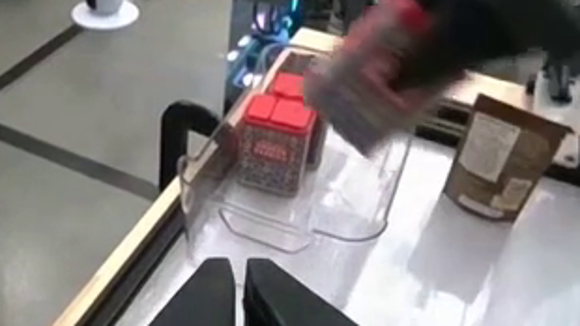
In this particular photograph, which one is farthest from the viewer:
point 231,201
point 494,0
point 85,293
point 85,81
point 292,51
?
point 85,81

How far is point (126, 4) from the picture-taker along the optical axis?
267.5 cm

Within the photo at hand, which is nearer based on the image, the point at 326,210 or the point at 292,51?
the point at 326,210

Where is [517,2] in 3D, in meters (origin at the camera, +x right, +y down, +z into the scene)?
(0.100, -0.072, 0.296)

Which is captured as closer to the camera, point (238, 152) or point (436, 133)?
point (238, 152)

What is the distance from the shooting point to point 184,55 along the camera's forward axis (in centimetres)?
244.8

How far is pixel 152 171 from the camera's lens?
1.901 meters

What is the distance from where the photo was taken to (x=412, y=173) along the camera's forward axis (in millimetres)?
676

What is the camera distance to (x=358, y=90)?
1.246 feet

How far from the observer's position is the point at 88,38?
97.90 inches

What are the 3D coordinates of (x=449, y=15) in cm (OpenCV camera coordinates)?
(8.2, -7.7, 33.9)

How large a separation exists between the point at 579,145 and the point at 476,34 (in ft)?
1.475

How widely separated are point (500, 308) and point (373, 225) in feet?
0.427

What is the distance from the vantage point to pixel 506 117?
57.5cm

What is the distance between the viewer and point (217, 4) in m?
2.815

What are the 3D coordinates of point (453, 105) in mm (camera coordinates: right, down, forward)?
(187, -66, 756)

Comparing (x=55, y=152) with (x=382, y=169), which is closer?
(x=382, y=169)

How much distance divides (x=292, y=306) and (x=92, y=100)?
221.5 cm

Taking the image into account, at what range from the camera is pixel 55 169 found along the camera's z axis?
185.0 centimetres

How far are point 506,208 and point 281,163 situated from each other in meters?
0.218

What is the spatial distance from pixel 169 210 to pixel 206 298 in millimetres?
493

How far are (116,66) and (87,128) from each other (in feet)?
1.341

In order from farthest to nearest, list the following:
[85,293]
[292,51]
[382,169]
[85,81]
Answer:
[85,81]
[292,51]
[382,169]
[85,293]
